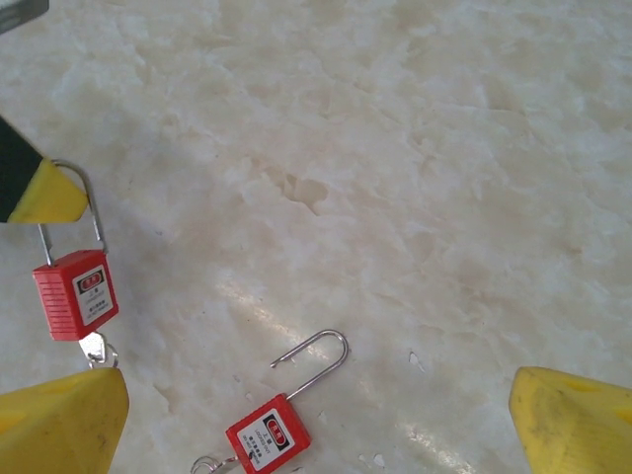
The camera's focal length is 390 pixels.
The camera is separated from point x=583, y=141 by 13.1 in.
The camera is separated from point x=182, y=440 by 10.9 in.
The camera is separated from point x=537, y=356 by 11.1 in.
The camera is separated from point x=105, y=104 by 14.6 in.
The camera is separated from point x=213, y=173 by 13.4 in.
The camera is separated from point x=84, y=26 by 15.9 in.
